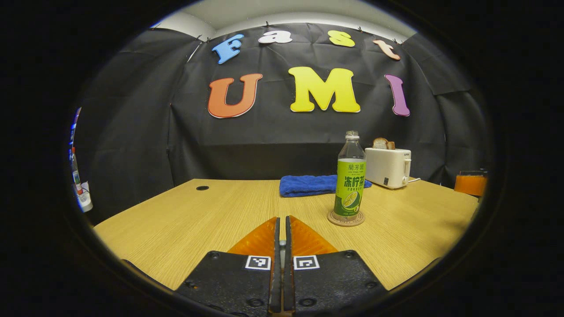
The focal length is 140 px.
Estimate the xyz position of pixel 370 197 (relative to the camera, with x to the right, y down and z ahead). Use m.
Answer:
(0.276, 0.125, 0.357)

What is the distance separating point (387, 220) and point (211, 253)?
33.0 centimetres

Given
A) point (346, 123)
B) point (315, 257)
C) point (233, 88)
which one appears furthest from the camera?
point (233, 88)

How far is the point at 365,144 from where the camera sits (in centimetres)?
57.0

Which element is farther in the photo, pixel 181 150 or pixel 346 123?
pixel 181 150

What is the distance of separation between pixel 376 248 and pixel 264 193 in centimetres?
38.5

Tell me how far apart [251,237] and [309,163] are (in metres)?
0.54

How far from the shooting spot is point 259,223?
0.27m

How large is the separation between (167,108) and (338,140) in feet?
3.17

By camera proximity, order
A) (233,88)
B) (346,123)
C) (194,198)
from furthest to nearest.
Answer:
(233,88), (346,123), (194,198)

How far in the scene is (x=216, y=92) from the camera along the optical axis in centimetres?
63.3

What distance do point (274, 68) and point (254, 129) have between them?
0.41m

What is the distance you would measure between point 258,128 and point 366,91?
0.60 metres

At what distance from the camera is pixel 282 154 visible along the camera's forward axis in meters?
0.61

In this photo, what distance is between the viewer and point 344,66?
0.54 metres

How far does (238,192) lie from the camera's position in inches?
18.48

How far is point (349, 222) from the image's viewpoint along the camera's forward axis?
0.24m

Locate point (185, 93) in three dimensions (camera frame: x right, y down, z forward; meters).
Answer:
(-0.581, -0.472, 0.611)

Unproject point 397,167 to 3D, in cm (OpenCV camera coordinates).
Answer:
(39.6, 2.0, 35.8)

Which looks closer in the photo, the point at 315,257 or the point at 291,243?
the point at 315,257

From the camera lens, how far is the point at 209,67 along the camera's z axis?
0.62m

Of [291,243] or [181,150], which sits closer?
[291,243]

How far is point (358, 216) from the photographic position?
0.856 ft
